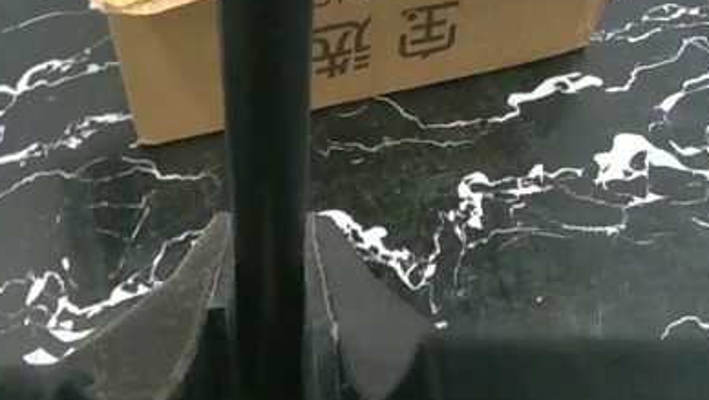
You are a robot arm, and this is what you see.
What's the depth to pixel [640, 150]?
39.0 cm
Quick one: depth of pixel [355, 190]?
36.9 cm
I'm trying to tell which is farther from the camera, pixel [307, 293] or pixel [430, 251].
pixel [430, 251]
Of pixel [678, 63] and pixel [256, 198], is the latter farther from the camera?
no
is pixel [618, 198] further away than 55 cm from cam
no
For the log: distance between pixel [307, 293] and pixel [256, 198]?
1.9 cm
